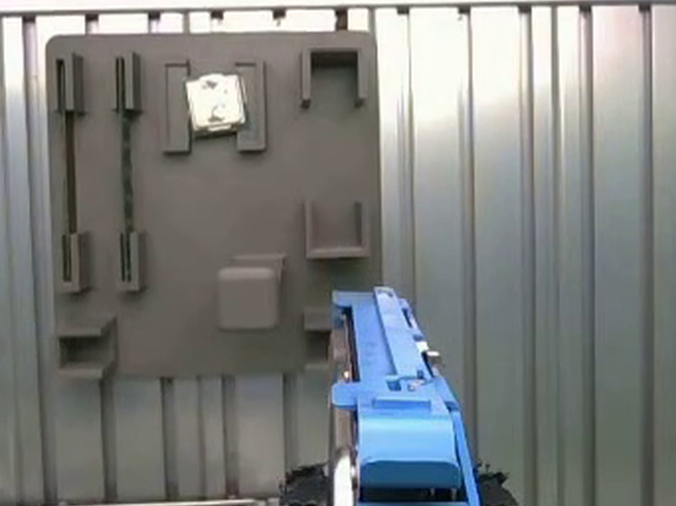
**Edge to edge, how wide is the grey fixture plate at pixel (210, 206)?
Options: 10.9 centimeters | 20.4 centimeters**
20.4 centimeters

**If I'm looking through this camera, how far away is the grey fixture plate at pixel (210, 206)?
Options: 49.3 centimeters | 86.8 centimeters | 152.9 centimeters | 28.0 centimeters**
49.3 centimeters

